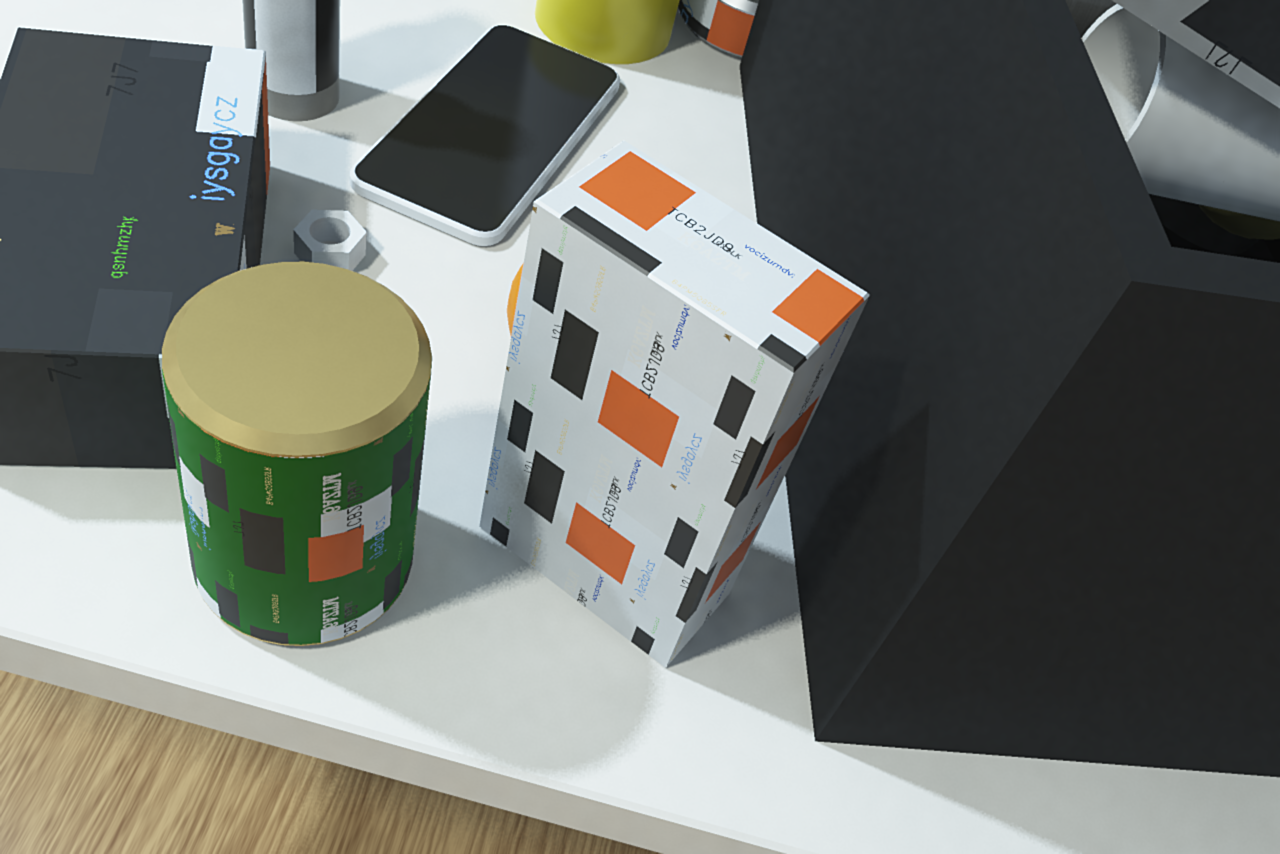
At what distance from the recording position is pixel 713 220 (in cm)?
34.2

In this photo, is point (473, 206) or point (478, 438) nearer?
point (478, 438)

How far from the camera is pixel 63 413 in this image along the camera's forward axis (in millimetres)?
411

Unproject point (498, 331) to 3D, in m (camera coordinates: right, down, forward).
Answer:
(-0.059, -0.040, 0.516)

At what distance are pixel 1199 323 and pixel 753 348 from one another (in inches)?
4.11

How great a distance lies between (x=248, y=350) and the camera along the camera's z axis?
0.341m

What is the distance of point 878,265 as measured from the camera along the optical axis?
0.414 metres

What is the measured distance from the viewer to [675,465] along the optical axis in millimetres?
361

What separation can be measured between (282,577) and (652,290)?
0.145 metres

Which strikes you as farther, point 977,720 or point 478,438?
point 478,438

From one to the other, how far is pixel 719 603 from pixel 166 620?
0.189 metres

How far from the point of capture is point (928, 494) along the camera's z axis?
0.350 m

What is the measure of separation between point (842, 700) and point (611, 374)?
13.5 cm

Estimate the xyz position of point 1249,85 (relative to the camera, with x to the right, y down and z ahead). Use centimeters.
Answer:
(20.7, -11.6, 41.7)

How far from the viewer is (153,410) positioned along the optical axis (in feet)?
1.362

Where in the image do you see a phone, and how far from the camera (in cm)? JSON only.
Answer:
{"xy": [486, 135], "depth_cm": 58.3}

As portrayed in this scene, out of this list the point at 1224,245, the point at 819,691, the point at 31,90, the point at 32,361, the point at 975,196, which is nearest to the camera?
the point at 975,196

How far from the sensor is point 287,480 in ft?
1.097
